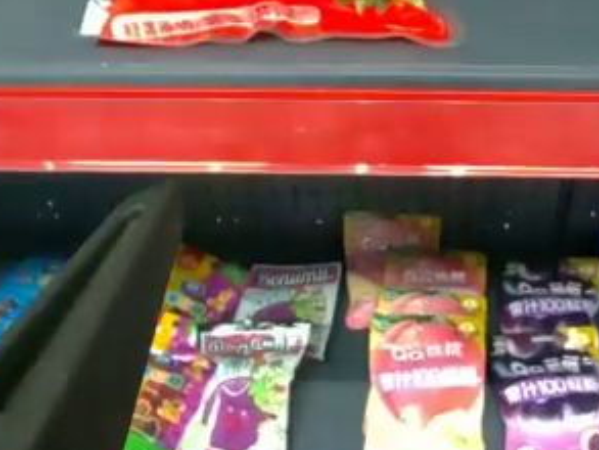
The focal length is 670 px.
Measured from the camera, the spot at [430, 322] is 65 centimetres away.
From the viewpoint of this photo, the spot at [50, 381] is 8 centimetres away.
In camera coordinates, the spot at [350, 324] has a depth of 70 centimetres.
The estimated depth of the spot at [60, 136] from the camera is 33 centimetres.
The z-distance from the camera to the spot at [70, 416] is 8 centimetres.
